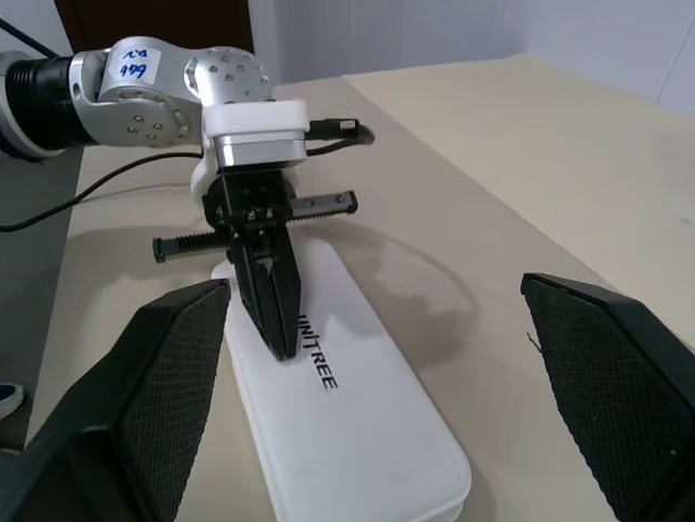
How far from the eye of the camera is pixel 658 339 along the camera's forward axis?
2.64 inches

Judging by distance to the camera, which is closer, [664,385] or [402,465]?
[664,385]

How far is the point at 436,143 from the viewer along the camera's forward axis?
50.0 centimetres

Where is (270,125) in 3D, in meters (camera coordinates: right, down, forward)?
(-0.037, -0.065, 0.207)

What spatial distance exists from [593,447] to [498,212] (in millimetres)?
332

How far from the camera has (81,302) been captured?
0.944ft

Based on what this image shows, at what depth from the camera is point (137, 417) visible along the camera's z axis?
0.06m

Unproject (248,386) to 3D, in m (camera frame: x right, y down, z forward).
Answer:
(-0.050, 0.063, 0.216)

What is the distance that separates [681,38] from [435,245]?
54.6 centimetres

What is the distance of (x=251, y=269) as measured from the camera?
23.5cm

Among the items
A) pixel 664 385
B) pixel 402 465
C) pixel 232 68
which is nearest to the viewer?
pixel 664 385

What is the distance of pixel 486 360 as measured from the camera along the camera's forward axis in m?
0.25

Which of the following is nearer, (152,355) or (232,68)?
(152,355)

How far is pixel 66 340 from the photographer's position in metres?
0.26

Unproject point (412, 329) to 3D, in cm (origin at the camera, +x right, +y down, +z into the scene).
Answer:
(4.1, 4.3, 27.1)

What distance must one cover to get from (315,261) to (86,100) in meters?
0.17

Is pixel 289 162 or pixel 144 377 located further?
pixel 289 162

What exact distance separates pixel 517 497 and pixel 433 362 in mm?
79

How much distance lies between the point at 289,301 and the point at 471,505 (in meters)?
0.13

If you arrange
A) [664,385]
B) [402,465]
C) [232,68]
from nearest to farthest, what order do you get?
[664,385] < [402,465] < [232,68]

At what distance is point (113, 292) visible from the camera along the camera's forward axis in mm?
295

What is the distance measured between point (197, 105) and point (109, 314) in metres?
0.15

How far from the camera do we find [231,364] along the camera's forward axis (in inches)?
9.92
